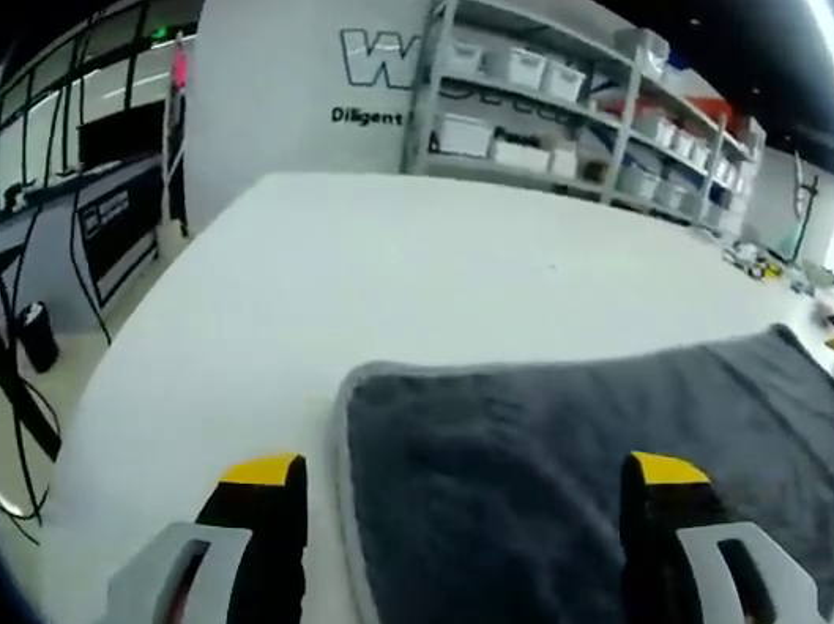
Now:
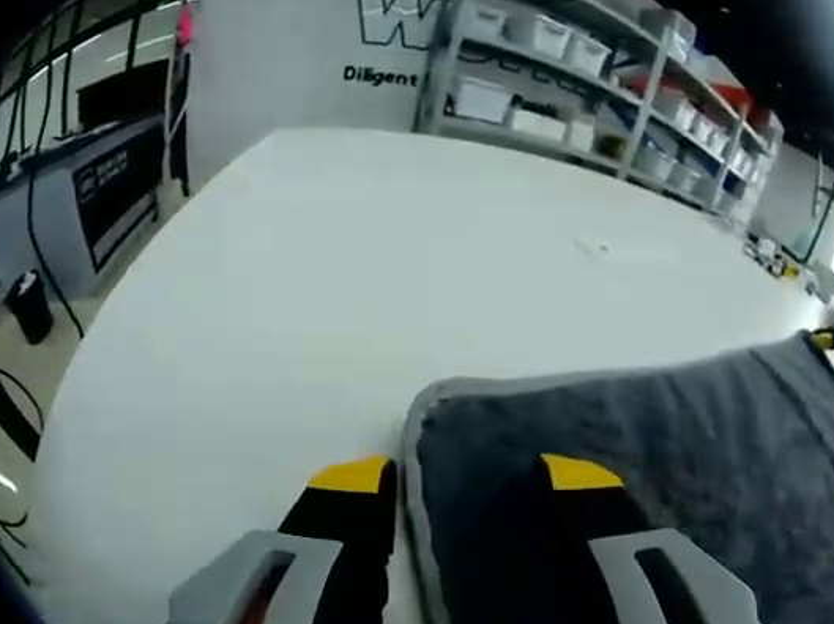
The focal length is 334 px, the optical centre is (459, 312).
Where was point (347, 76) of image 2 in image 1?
[335, 117]
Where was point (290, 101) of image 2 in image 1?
[282, 144]
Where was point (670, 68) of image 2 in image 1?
[646, 87]
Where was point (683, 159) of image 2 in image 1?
[668, 177]
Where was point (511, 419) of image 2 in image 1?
[426, 397]
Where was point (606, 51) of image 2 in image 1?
[581, 77]
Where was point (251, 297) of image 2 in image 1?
[244, 316]
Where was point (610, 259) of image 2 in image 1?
[558, 276]
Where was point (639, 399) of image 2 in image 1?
[552, 386]
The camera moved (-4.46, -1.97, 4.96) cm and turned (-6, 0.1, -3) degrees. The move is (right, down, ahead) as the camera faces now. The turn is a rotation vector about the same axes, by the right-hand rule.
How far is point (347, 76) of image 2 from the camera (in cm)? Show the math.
Match in image 1: (335, 117)
Lens distortion: too large to triangulate
Estimated depth ≈ 177.6 cm
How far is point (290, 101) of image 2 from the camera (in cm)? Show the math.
Match in image 1: (282, 144)
Lens distortion: too large to triangulate
Estimated depth ≈ 174.0 cm
